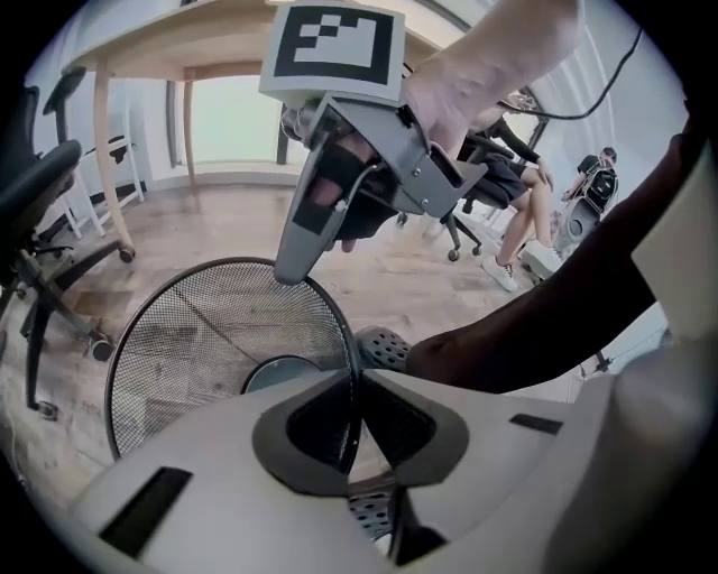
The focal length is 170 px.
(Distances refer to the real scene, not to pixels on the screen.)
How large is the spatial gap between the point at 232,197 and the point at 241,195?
0.175 ft

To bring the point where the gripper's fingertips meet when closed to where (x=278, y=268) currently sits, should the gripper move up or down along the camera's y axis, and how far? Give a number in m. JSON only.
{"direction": "up", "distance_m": 0.064}

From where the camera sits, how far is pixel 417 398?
64 millimetres

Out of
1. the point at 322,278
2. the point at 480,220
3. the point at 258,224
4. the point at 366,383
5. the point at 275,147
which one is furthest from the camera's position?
the point at 480,220

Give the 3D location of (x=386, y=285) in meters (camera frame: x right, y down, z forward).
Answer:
(0.116, -0.006, 0.600)

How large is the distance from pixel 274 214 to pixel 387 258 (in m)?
0.571

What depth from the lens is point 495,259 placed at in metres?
0.903

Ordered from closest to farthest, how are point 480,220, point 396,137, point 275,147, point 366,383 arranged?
point 396,137 → point 366,383 → point 275,147 → point 480,220

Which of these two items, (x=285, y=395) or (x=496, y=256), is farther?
(x=496, y=256)

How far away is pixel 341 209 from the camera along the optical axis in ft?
0.270

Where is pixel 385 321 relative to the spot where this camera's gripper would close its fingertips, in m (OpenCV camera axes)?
(0.085, 0.050, 0.388)

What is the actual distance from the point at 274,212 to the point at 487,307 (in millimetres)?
1133

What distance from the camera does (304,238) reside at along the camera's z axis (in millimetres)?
85

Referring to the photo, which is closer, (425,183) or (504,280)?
(425,183)

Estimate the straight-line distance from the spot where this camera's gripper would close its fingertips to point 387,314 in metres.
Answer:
0.418

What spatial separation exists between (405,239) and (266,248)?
68.5cm

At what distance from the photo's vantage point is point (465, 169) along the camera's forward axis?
9.7 cm

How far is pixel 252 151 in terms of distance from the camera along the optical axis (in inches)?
39.03

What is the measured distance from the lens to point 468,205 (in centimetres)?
90.3

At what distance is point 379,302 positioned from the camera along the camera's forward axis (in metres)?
0.540

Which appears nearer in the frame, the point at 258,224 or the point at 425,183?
the point at 425,183

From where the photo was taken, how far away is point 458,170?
95mm

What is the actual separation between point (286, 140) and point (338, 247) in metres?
1.058

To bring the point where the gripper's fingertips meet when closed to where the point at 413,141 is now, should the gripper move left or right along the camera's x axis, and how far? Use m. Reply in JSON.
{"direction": "right", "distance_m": 0.020}

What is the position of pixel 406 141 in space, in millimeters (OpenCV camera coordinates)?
(25, -69, 63)

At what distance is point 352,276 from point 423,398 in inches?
20.85

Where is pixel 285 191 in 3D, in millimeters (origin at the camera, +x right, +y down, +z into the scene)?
(-432, -604, 933)
